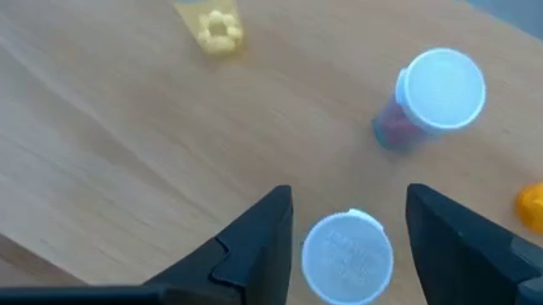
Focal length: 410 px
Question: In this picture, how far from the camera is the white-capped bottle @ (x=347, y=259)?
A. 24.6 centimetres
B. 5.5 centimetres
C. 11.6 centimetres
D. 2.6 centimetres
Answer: C.

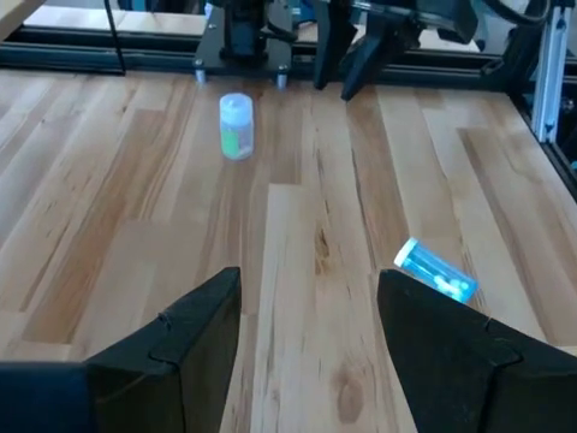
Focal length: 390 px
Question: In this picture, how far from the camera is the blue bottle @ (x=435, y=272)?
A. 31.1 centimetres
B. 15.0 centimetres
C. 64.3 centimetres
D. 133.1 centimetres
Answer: A.

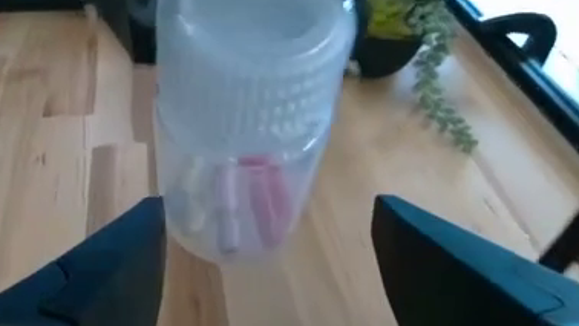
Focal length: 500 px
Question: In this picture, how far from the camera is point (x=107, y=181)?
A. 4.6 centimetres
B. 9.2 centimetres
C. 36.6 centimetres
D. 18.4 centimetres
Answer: C.

